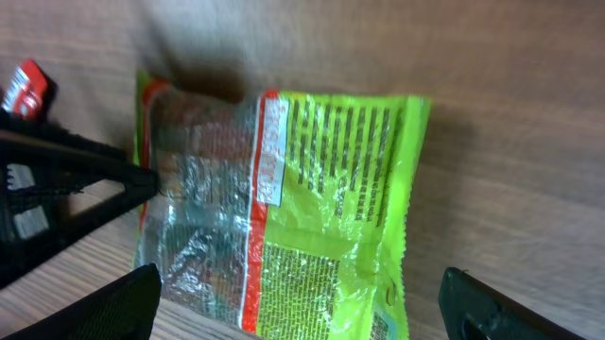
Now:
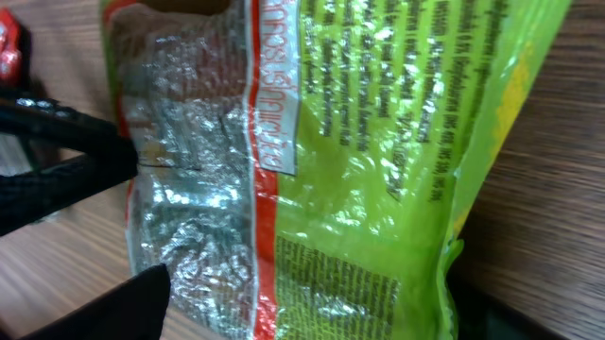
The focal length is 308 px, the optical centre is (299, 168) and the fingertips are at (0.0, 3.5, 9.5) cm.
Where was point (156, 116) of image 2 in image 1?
[185, 166]
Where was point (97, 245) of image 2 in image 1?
[95, 267]
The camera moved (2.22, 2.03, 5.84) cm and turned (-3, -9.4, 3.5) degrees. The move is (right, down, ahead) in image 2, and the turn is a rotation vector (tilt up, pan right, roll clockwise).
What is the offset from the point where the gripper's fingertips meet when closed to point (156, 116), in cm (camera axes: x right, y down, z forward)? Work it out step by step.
In image 1: (185, 166)
Lens distortion: small
Without the rotation = (185, 166) rotated by (3, 9.4, -3.5) degrees = (239, 155)
Disparity in x = 239 - 156 = 83 px
Pixels from centre = 239 - 299 = -60 px
Depth = (focal length * move right - pixels from centre * move ahead) / disparity = (308 * 2.22 - (-60) * 5.84) / 83 = (683.76 - (-350.4)) / 83 = 1034.16 / 83 = 12.5 cm
Right of the camera = (x - centre x) * depth / focal length = (156 - 299) * 12.5 / 308 = -5.8 cm
Down from the camera = (y - centre y) * depth / focal length = (116 - 168) * 12.5 / 308 = -2.1 cm
From the fingertips = (right, down, depth) - fingertips = (-5.8, -2.1, 12.5) - (0.0, 3.5, 9.5) = (-5.8, -5.6, 3.0) cm
Would closing now pinch that exact spot? no
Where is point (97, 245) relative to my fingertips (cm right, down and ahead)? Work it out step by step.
In image 1: (95, 267)
Lens distortion: small
Without the rotation = (95, 267) rotated by (3, 9.4, -3.5) degrees = (169, 251)
Disparity in x = 169 - 97 = 72 px
Pixels from centre = 169 - 299 = -130 px
Depth = (focal length * move right - pixels from centre * move ahead) / disparity = (308 * 2.22 - (-130) * 5.84) / 72 = (683.76 - (-759.2)) / 72 = 1442.96 / 72 = 20.0 cm
Right of the camera: about -13.3 cm
Down from the camera: about 5.0 cm
From the fingertips = (right, down, depth) - fingertips = (-13.3, 5.0, 20.0) - (0.0, 3.5, 9.5) = (-13.3, 1.5, 10.5) cm
Would closing now pinch that exact spot? no
